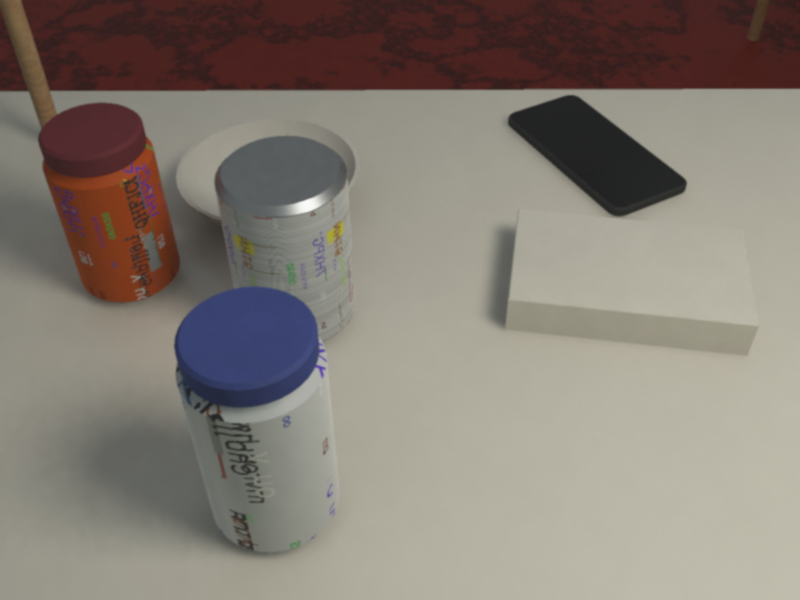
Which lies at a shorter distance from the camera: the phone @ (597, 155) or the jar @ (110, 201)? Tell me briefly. The jar is closer.
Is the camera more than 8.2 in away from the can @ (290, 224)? Yes
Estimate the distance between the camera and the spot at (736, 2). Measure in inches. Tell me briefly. Its depth is about 94 in.
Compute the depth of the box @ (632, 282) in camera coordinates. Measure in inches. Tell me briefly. Its depth is about 22 in.
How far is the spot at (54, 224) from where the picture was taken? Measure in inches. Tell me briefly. I'd say 25 in.
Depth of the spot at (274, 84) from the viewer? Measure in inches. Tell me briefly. 83 in, roughly.
